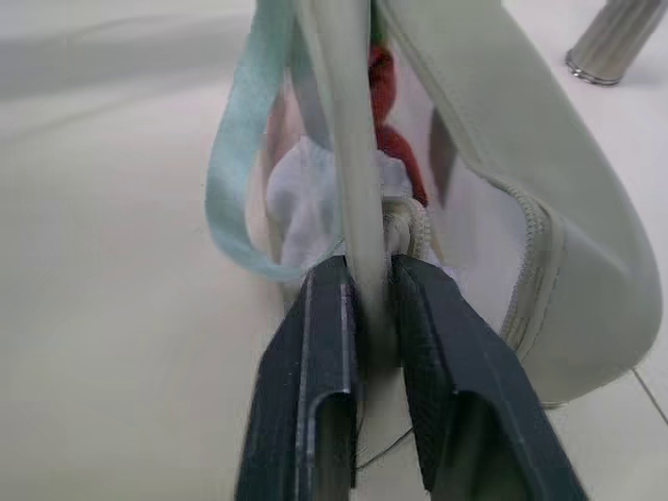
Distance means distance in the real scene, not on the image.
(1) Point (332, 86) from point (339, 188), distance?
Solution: 2.3 centimetres
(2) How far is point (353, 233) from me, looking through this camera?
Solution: 8.4 centimetres
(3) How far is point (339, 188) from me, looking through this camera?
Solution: 8.7 centimetres
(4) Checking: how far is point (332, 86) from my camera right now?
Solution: 8.9 centimetres
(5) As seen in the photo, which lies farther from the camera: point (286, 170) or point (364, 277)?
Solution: point (286, 170)
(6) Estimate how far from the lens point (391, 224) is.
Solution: 9.4 centimetres
